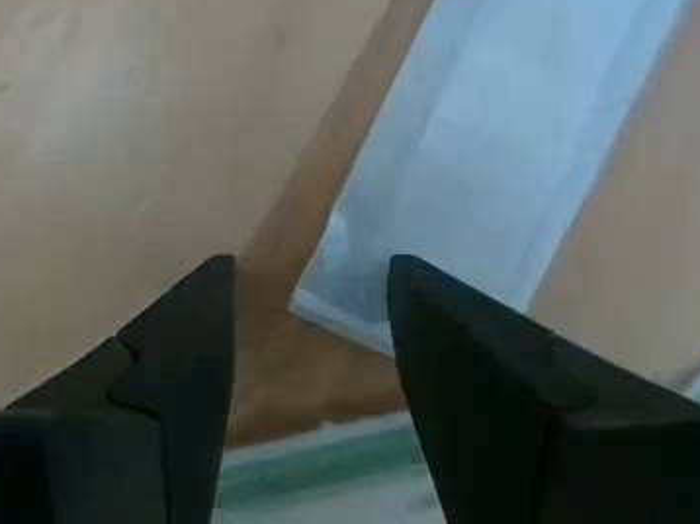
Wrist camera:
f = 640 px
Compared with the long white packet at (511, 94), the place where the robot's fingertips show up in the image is lower.
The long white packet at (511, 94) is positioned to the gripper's right.
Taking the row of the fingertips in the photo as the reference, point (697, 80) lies above it.
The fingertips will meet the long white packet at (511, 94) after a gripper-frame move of 36 mm right, 30 mm up and 17 mm forward.
